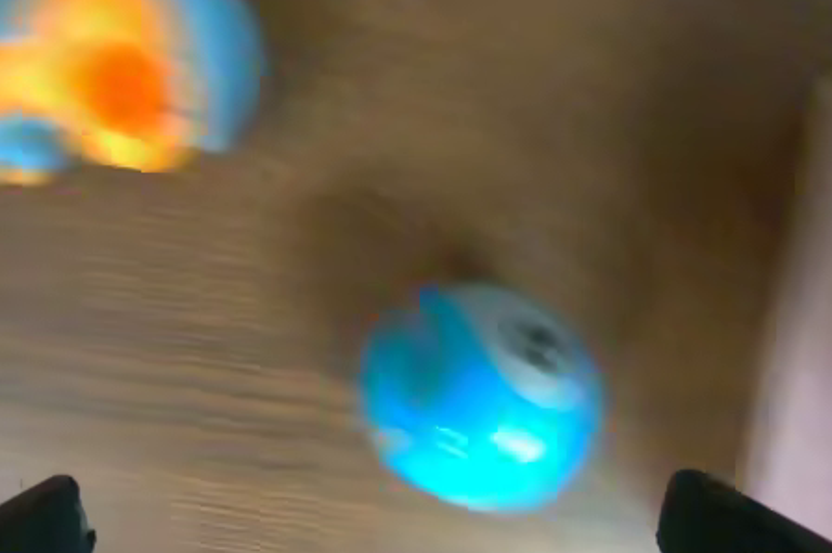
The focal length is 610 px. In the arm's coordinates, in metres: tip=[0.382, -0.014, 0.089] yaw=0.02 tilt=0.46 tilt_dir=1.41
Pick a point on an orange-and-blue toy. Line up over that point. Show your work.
Orange-and-blue toy: at (10, 75)
Where the gripper would land: (351, 393)
Gap right in the image ≈ -0.083 m
Gap up in the image ≈ 0.084 m
Image right, in the arm's axes = (cos(yaw), sin(yaw)) = (cos(0.02), sin(0.02)) = (1.000, 0.020)
Image up, in the arm's axes = (-sin(yaw), cos(yaw)) = (-0.020, 1.000)
Move = gap right * image right + gap up * image up = -0.083 * (1.000, 0.020) + 0.084 * (-0.020, 1.000) = (-0.085, 0.082) m
Goal = tip + move = (0.382, -0.014) + (-0.085, 0.082) = (0.297, 0.068) m
Distance to move = sqrt((-0.085)^2 + 0.082^2) = 0.118 m
Lined up before the move (within 0.02 m)? 0.118 >= 0.02, so no
